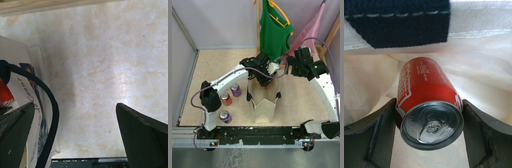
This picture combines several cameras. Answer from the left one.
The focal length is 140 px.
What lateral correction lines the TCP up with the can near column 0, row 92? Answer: left 13.0 centimetres
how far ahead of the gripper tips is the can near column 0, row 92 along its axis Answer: 5.9 centimetres
